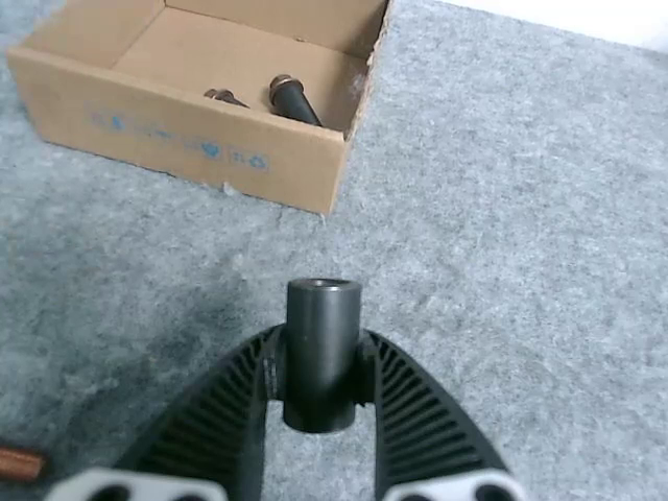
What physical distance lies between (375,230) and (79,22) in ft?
0.591

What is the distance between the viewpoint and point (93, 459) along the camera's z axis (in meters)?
0.158

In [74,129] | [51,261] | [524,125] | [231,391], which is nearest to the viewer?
[231,391]

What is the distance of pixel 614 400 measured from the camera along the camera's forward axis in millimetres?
198

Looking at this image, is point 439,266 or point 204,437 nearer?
point 204,437

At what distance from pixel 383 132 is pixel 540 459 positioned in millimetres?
187

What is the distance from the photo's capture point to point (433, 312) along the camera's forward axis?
0.211 metres

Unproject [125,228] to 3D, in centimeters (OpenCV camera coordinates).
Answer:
(-9.9, -1.0, 21.3)

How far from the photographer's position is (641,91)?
1.139 ft

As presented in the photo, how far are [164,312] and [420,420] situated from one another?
0.132 m

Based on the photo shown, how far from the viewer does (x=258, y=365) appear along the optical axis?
109 mm

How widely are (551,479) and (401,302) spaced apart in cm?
8.8

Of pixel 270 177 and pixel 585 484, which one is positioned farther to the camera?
pixel 270 177

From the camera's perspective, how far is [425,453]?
85 mm

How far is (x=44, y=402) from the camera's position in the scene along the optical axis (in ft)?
0.543

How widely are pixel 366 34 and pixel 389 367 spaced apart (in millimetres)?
257

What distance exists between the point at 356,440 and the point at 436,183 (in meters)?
0.145

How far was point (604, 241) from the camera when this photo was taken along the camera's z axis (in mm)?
252

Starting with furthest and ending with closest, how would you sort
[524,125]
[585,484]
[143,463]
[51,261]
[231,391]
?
[524,125]
[51,261]
[585,484]
[231,391]
[143,463]

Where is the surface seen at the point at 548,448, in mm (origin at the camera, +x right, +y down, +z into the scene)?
(78, 76, 182)

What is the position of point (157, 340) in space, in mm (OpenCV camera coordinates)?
(-74, 35, 184)

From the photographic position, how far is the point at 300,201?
0.230m

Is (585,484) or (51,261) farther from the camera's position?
(51,261)
